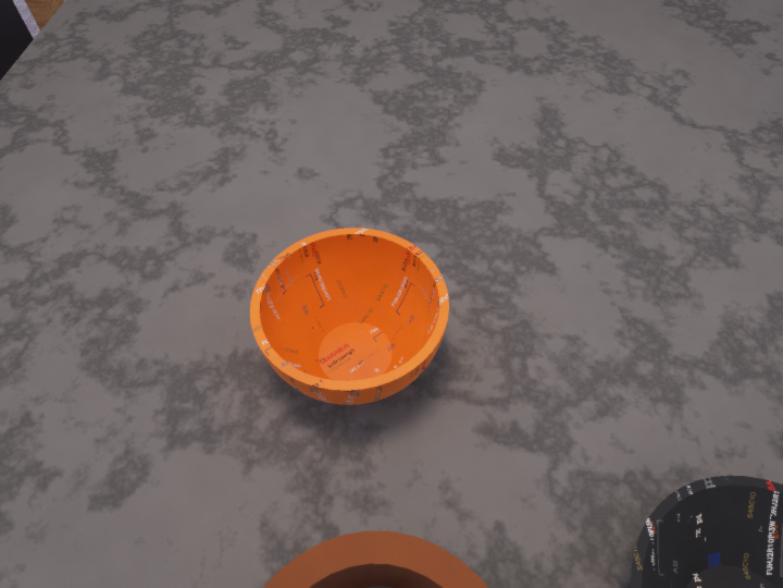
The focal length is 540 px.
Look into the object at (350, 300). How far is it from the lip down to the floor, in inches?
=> 2 in
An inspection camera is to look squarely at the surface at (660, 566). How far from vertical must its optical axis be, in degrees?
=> 47°
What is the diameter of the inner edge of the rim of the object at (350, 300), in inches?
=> 3 in
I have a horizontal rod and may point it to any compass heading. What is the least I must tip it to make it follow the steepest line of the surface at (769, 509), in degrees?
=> 49°
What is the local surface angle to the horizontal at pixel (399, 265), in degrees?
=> 78°
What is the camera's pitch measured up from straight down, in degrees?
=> 36°
